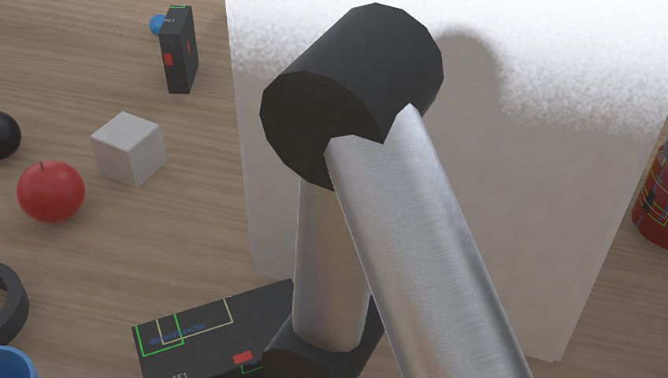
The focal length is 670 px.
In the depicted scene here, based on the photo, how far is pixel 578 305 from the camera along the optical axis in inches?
21.05

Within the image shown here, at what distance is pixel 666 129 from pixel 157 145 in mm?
616

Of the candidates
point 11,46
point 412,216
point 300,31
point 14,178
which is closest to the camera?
point 412,216

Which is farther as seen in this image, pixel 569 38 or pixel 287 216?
pixel 287 216

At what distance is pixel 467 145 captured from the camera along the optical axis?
1.535 ft

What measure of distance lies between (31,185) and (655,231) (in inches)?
24.48

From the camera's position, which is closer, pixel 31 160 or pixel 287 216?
pixel 287 216

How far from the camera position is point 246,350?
19.71 inches

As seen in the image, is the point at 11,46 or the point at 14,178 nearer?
the point at 14,178

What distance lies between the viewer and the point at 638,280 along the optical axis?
25.80 inches

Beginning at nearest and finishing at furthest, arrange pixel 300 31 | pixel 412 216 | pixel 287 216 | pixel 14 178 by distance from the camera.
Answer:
pixel 412 216
pixel 300 31
pixel 287 216
pixel 14 178

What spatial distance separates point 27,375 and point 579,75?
42.3 centimetres

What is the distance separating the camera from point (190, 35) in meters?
0.867

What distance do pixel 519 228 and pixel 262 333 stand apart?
0.686ft

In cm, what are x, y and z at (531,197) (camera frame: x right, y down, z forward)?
(14.0, 0.6, 47.7)

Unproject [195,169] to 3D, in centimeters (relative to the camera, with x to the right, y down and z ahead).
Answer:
(-15.7, -2.2, 76.5)

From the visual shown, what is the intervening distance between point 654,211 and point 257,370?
42.5 centimetres

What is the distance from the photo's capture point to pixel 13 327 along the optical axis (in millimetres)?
591

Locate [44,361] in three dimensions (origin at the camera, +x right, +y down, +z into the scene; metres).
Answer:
(-0.249, 0.149, 0.578)

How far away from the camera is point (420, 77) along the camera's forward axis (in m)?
0.265

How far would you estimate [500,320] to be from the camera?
226mm

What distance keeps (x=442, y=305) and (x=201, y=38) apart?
0.829 m

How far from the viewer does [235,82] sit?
20.10 inches
